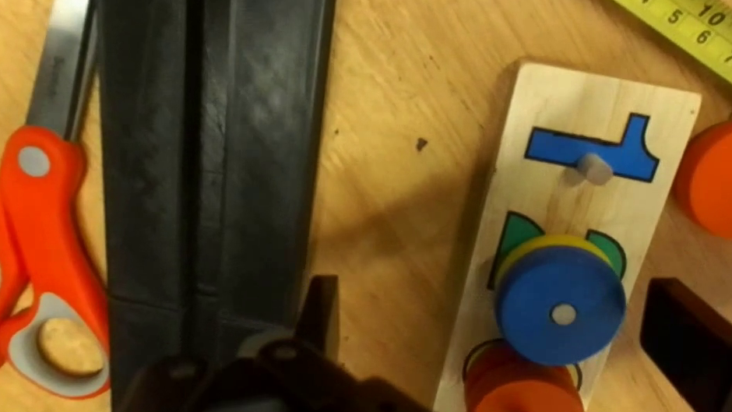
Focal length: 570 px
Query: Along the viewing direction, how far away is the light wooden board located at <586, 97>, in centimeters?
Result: 16.3
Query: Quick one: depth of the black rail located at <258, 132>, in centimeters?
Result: 16.8
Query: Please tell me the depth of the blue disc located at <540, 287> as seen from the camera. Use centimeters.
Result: 16.2
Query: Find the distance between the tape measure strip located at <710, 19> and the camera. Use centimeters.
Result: 15.3
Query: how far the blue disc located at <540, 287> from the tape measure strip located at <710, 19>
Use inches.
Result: 3.4
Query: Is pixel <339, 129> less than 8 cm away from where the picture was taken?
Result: no
